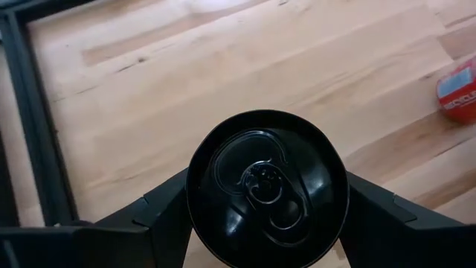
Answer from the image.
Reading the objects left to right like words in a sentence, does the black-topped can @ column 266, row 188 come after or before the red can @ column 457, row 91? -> before
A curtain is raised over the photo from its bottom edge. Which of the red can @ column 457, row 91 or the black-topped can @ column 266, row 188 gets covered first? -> the black-topped can
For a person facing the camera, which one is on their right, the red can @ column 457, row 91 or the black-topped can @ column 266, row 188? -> the black-topped can
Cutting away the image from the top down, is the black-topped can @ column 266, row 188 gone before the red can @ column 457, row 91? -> no
